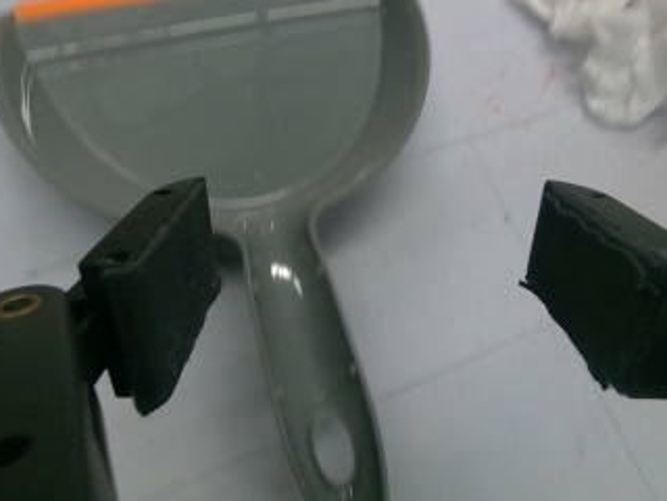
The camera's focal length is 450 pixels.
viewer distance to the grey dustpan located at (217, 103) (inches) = 8
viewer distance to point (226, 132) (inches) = 8
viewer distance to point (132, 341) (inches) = 3
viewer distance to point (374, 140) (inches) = 8
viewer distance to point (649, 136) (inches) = 9
